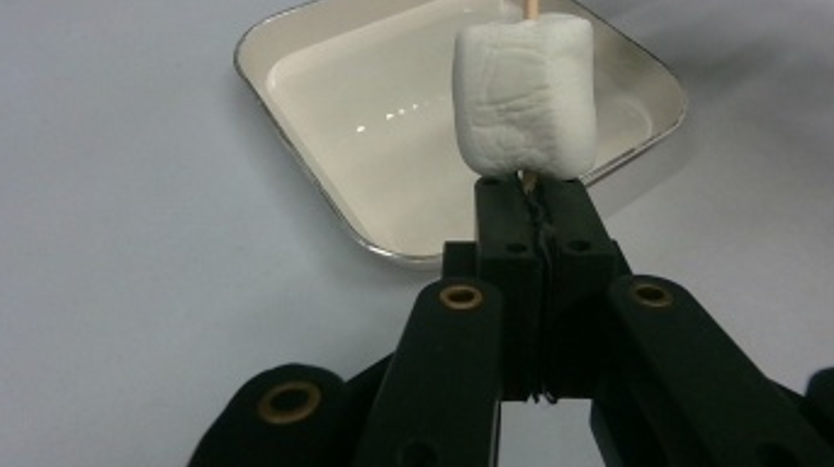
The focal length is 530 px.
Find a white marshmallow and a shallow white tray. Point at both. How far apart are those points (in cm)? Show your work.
White marshmallow: pixel (521, 62), depth ≈ 9.2 cm
Shallow white tray: pixel (344, 62), depth ≈ 24.6 cm
Offset in the image plane ≈ 7.9 cm
Depth offset = 24.6 − 9.2 = 15.4 cm
Distance = √(offset in the image plane² + depth offset²) = √(7.9² + 15.4²) = 17.3 cm
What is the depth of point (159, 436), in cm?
14.8
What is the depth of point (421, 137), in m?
0.219
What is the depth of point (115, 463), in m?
0.143
